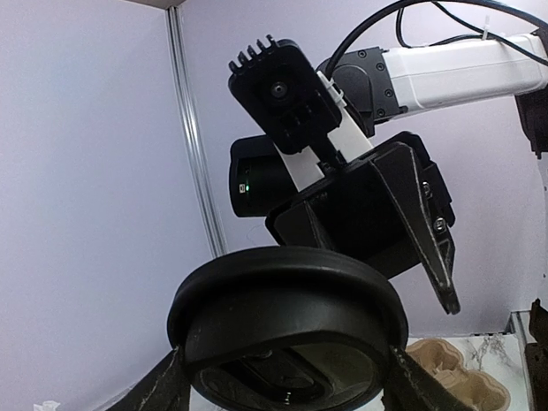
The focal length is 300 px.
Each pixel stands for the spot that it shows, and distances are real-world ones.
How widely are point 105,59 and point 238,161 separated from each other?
606mm

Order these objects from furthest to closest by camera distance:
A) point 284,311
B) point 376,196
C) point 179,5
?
1. point 179,5
2. point 376,196
3. point 284,311

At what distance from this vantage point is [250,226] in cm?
76.7

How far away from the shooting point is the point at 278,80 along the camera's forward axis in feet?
0.41

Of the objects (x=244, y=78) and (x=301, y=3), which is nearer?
(x=244, y=78)

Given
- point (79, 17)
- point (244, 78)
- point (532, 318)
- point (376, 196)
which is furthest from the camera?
point (79, 17)

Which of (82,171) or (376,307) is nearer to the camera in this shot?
(376,307)

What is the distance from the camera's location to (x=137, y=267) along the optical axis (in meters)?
0.62

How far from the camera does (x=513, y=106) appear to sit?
1.282ft

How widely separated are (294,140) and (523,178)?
1.692ft

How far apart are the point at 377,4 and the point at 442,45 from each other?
390 mm

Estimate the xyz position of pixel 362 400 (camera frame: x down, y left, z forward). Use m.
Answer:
(0.071, -0.032, 0.090)

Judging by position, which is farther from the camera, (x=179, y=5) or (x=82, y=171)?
(x=179, y=5)

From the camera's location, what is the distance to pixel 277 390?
100mm

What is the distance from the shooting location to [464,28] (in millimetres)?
400

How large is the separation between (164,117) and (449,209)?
74.1 centimetres

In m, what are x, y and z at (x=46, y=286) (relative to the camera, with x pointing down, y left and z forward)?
(0.153, 0.438, 0.444)

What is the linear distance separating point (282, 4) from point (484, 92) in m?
0.56

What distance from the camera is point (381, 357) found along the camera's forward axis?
0.07m

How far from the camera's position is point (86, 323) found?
49.7cm

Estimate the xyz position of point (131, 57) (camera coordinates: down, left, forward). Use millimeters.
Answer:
(-386, 373, 652)

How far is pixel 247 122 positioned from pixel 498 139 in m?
0.55

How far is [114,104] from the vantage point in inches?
24.12
